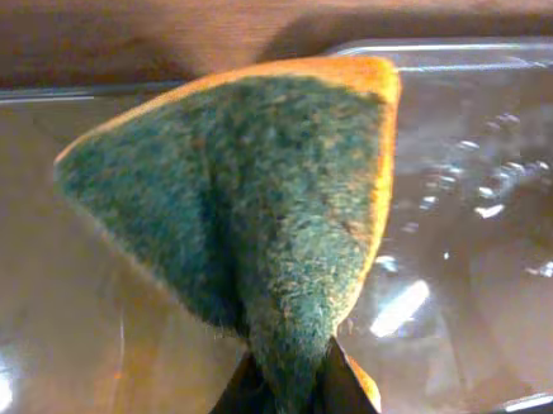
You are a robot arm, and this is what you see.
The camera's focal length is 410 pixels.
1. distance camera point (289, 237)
about 74 millimetres
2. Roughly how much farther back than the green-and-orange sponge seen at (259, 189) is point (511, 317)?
about 223 millimetres
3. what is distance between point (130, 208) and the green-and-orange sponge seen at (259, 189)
about 24 millimetres
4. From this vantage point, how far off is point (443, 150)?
about 237 millimetres
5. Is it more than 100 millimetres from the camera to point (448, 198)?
yes
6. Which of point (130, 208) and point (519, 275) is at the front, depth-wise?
point (130, 208)
